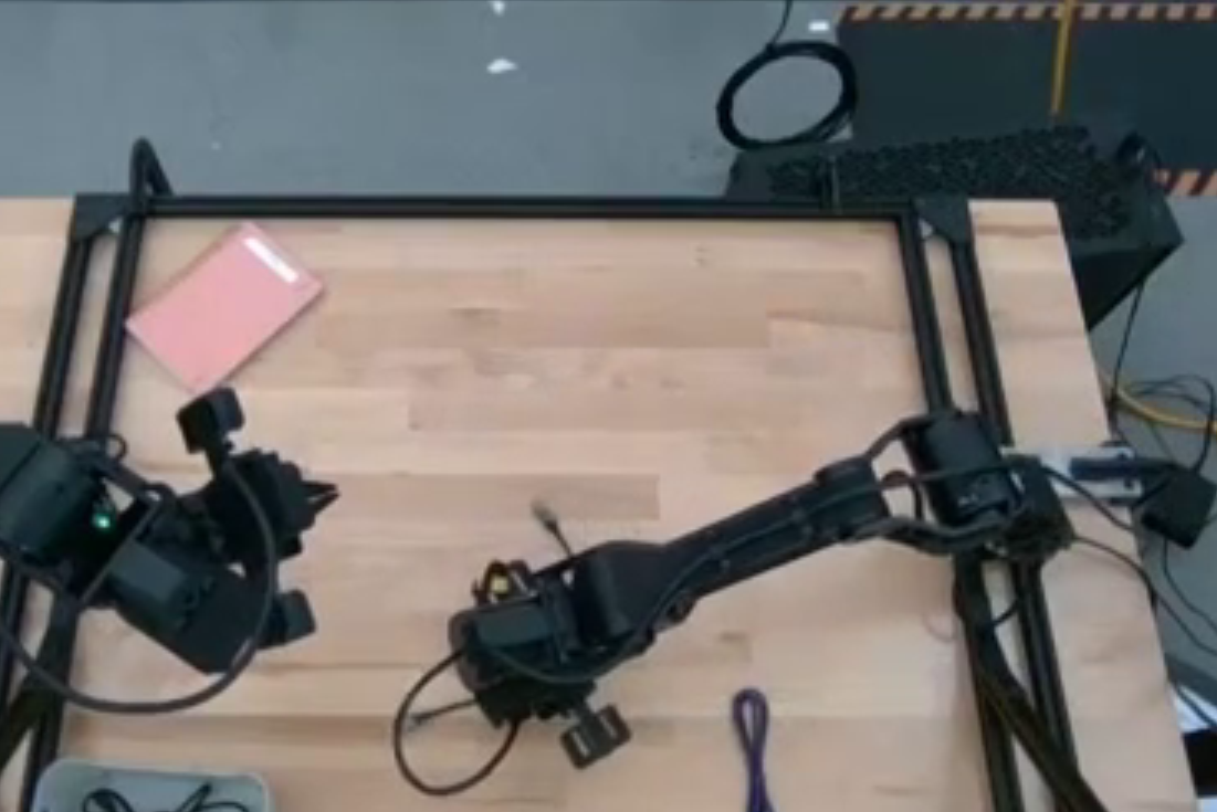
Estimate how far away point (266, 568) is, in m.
0.740
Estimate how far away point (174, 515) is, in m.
0.678
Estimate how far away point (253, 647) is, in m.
0.732
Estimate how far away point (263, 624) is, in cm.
72.1
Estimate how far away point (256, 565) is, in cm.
73.3
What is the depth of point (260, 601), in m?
0.720
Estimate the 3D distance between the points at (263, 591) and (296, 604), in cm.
3.0
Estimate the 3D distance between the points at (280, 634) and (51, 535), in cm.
17.8
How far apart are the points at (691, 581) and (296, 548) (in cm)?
27.5
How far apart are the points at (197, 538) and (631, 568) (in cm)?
29.8
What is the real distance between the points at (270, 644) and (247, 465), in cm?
13.5
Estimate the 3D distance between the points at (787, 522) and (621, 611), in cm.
13.4
